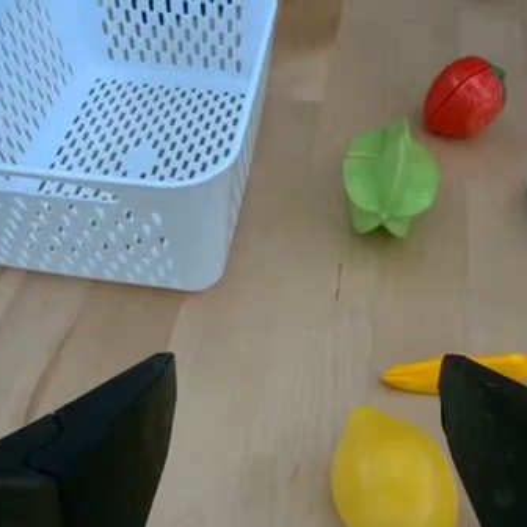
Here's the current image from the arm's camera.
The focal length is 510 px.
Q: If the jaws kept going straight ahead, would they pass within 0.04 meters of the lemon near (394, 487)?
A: No.
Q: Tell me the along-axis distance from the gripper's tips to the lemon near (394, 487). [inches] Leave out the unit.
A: 1.6
